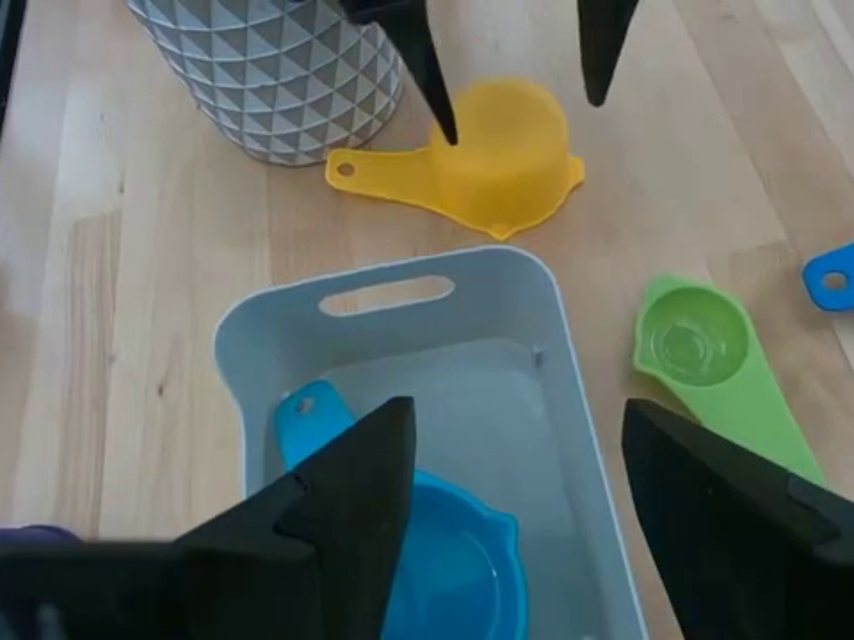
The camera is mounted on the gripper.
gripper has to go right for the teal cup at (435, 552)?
no
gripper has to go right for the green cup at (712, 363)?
yes
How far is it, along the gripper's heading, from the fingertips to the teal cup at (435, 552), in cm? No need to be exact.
About 11 centimetres.
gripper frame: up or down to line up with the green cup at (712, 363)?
Shift down.
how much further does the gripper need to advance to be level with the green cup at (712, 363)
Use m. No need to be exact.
Still 0.15 metres.
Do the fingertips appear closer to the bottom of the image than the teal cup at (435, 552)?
No.
